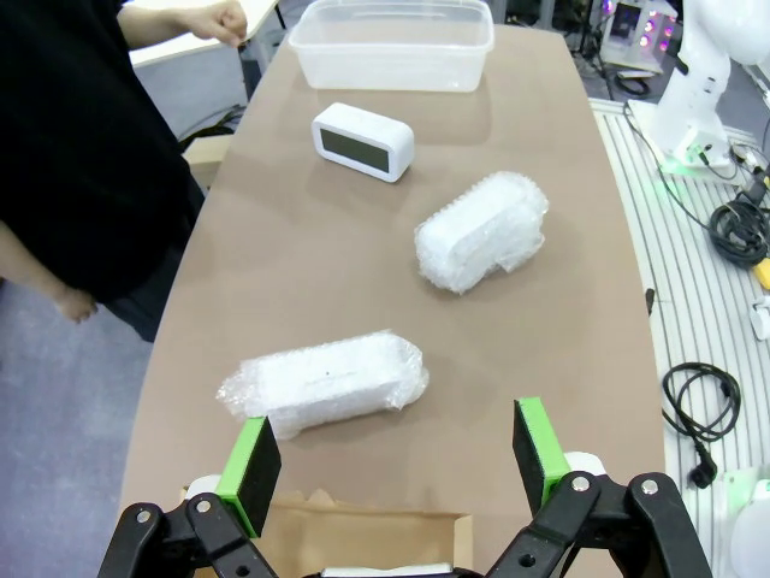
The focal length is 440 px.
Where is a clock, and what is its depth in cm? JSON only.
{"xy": [373, 143], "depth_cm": 53.4}
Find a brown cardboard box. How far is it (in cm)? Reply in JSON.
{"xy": [311, 535], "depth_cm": 37.7}
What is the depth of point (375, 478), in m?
0.403
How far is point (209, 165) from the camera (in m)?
1.580
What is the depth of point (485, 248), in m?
0.450
